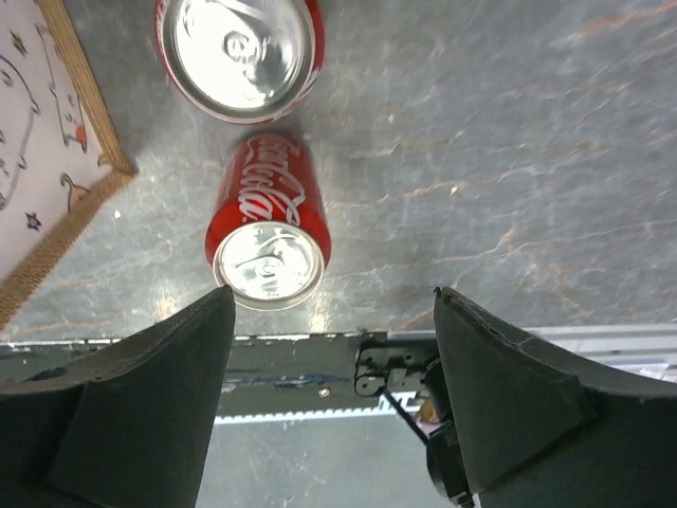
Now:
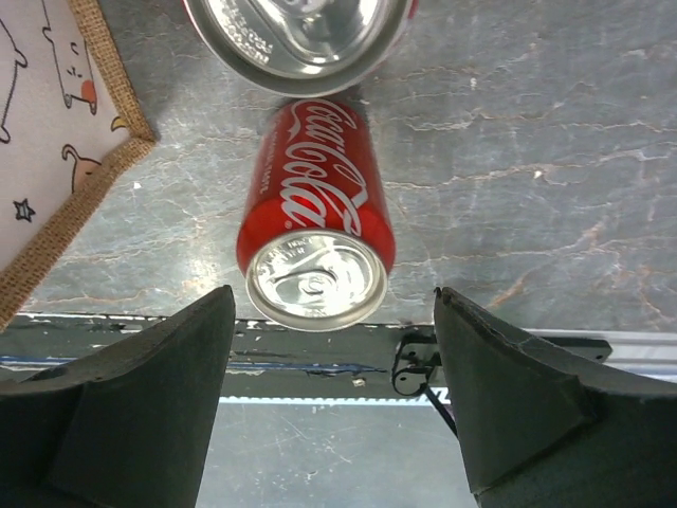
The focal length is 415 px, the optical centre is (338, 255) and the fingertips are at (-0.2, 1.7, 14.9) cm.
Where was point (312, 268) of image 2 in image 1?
[265, 254]
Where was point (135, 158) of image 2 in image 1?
[118, 188]
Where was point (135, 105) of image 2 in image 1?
[118, 145]
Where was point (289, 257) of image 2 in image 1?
[246, 246]
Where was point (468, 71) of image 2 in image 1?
[385, 110]
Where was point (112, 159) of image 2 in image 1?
[99, 188]
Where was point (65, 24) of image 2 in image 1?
[64, 83]
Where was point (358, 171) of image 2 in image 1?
[298, 182]
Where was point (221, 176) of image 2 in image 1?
[191, 202]
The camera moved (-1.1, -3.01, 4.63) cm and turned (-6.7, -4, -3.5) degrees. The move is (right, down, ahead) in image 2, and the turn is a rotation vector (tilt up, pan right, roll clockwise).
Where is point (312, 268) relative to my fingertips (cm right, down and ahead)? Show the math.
Same point in image 1: (265, 254)
Lens distortion: small
Without the rotation = (265, 254) rotated by (6.7, 4, 3.5) degrees = (296, 202)
Shift in y = 202 - 268 = -66 px
Pixels from centre = 202 - 255 = -53 px
Depth = (focal length × move down - pixels from centre × move ahead) / shift = (415 × (-3.01) - (-53) × 4.63) / (-66) = (-1249.15 - (-245.39)) / (-66) = -1003.76 / (-66) = 15.2 cm
Right of the camera = (x - centre x) × depth / focal length = (312 - 338) × 15.2 / 415 = -1.0 cm
Down from the camera = (y - centre y) × depth / focal length = (268 - 255) × 15.2 / 415 = 0.5 cm
Offset = (right, down, depth) - fingertips = (-1.0, 0.5, 15.2) - (-0.2, 1.7, 14.9) = (-0.8, -1.2, 0.3) cm
Between the fingers? maybe
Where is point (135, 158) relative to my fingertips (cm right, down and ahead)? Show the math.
Same point in image 1: (118, 188)
Lens distortion: small
Without the rotation = (118, 188) rotated by (6.7, 4, 3.5) degrees = (154, 128)
Shift in y = 128 - 158 = -30 px
Pixels from centre = 128 - 255 = -127 px
Depth = (focal length × move down - pixels from centre × move ahead) / shift = (415 × (-3.01) - (-127) × 4.63) / (-30) = (-1249.15 - (-588.01)) / (-30) = -661.14 / (-30) = 22.0 cm
Right of the camera = (x - centre x) × depth / focal length = (135 - 338) × 22.0 / 415 = -10.8 cm
Down from the camera = (y - centre y) × depth / focal length = (158 - 255) × 22.0 / 415 = -5.1 cm
Offset = (right, down, depth) - fingertips = (-10.8, -5.1, 22.0) - (-0.2, 1.7, 14.9) = (-10.6, -6.8, 7.1) cm
Between the fingers? no
